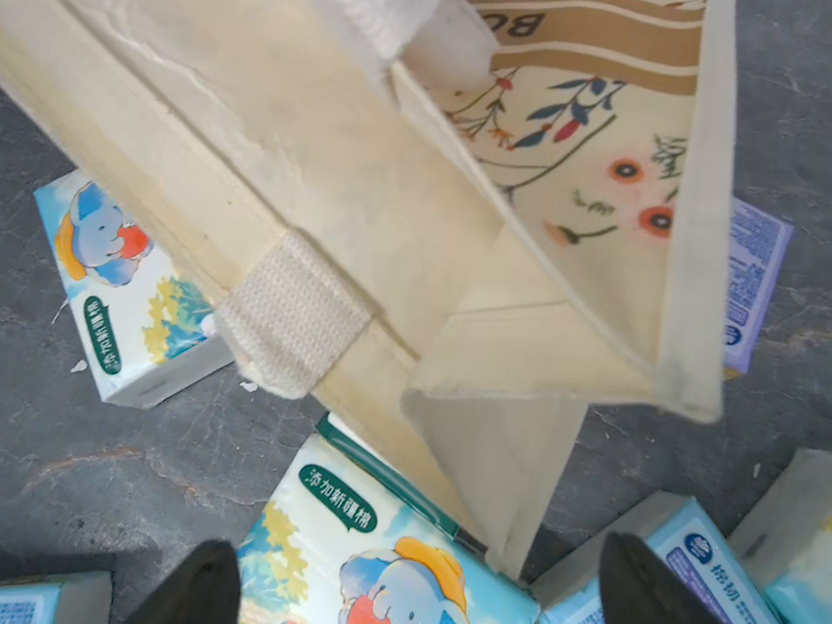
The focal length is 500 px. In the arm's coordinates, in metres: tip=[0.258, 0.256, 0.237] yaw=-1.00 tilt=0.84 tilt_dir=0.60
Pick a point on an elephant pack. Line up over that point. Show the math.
Elephant pack: at (382, 597)
Where the gripper would land: (431, 516)
Offset right in the image ~ -0.022 m
Offset up in the image ~ -0.033 m
Image right, in the arm's axes = (cos(yaw), sin(yaw)) = (cos(-1.00), sin(-1.00)) = (0.540, -0.841)
Image up, in the arm's axes = (-sin(yaw), cos(yaw)) = (0.841, 0.540)
Move = offset right * image right + offset up * image up = -0.022 * (0.540, -0.841) + (-0.033) * (0.841, 0.540) = (-0.040, 0.001) m
Goal = tip + move = (0.258, 0.256) + (-0.040, 0.001) = (0.218, 0.257) m
Length of the move = sqrt((-0.040)**2 + 0.001**2) = 0.040 m
Lined up before moving (within 0.02 m)? 0.040 >= 0.02, so no
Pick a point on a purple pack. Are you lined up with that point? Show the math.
Purple pack: at (754, 278)
Where the gripper would land: (431, 516)
Offset right in the image ~ 0.182 m
Offset up in the image ~ 0.116 m
Image right, in the arm's axes = (cos(yaw), sin(yaw)) = (cos(-1.00), sin(-1.00)) = (0.540, -0.841)
Image up, in the arm's axes = (-sin(yaw), cos(yaw)) = (0.841, 0.540)
Move = offset right * image right + offset up * image up = 0.182 * (0.540, -0.841) + 0.116 * (0.841, 0.540) = (0.196, -0.090) m
Goal = tip + move = (0.258, 0.256) + (0.196, -0.090) = (0.454, 0.166) m
Length of the move = sqrt(0.196**2 + (-0.090)**2) = 0.216 m
Lined up (within 0.02 m)? 0.216 >= 0.02, so no
